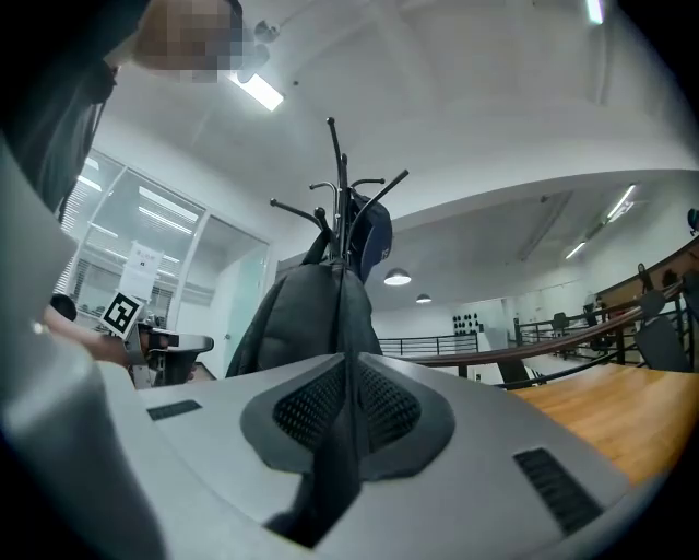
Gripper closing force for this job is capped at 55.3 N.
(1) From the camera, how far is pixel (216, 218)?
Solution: 1.55 meters
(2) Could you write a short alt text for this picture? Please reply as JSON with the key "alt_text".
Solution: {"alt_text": "Wide-angle gripper view of a black coat rack holding dark garments in a bright indoor space"}
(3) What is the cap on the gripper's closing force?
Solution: 55.3 N
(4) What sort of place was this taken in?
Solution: A bright, office-like indoor space
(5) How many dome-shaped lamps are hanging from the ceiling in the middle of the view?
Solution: Two
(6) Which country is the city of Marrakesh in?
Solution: Morocco
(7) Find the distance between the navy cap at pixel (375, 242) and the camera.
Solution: 0.38 meters
